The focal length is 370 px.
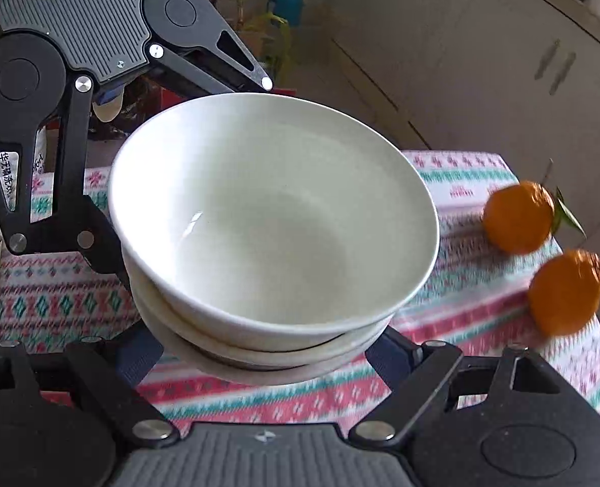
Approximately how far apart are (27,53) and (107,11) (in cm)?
4.2

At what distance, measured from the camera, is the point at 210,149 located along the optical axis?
0.458 feet

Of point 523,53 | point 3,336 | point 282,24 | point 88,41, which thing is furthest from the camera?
point 282,24

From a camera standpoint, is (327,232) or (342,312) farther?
(327,232)

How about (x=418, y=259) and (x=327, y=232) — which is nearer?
(x=418, y=259)

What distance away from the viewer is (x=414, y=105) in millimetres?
1300

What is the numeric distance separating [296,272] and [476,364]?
2.92 inches

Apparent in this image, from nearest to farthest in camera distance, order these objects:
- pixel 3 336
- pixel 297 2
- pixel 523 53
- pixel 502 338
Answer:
pixel 3 336
pixel 502 338
pixel 523 53
pixel 297 2

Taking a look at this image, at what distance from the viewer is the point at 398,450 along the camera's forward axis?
0.056 metres

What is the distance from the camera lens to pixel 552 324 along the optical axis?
30.1 cm

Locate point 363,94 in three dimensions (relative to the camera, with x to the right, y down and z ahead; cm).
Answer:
(28.5, -64.3, 153.7)

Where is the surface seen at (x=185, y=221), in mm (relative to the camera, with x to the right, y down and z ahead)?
(-43, -8, 137)

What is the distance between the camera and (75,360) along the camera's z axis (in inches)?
2.98

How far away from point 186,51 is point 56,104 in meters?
0.072

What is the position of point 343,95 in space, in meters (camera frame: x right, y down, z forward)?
(0.196, -0.637, 1.540)

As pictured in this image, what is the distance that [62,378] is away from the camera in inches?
3.23

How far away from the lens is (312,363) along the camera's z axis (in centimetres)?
10.1

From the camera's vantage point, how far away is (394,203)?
13.6 cm

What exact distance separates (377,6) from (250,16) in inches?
21.09

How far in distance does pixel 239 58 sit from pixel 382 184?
0.109m

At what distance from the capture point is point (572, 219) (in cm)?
28.8

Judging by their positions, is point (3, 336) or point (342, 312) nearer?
point (342, 312)

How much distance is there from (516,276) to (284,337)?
36.5 cm
